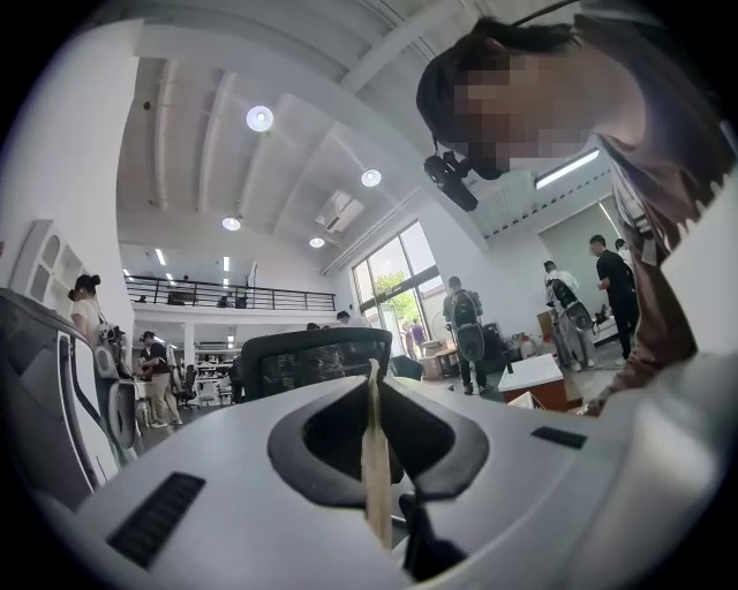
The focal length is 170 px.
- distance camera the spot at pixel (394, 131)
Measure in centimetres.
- 104.5 cm
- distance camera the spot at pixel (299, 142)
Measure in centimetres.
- 344.2 cm
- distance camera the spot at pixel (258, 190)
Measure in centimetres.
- 439.3 cm
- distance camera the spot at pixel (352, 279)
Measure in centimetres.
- 692.1 cm
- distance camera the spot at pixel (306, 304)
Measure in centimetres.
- 632.3 cm
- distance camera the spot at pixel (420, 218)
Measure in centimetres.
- 480.7 cm
